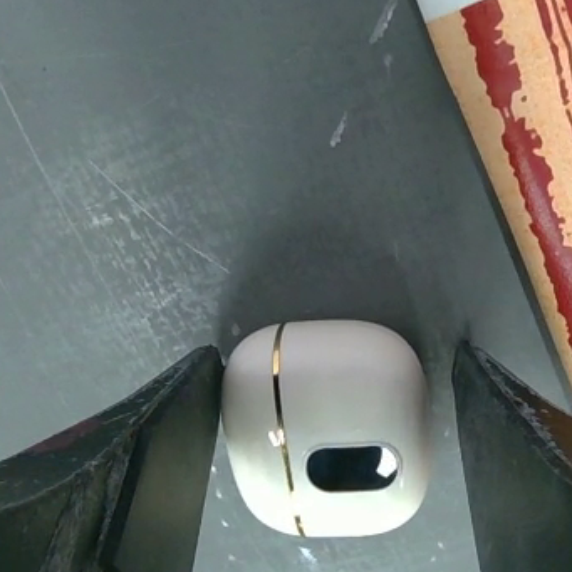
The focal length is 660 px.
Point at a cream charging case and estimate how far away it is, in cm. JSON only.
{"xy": [326, 398], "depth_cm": 13.3}
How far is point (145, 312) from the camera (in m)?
0.151
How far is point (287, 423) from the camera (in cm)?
13.4
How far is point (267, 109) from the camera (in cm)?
12.8
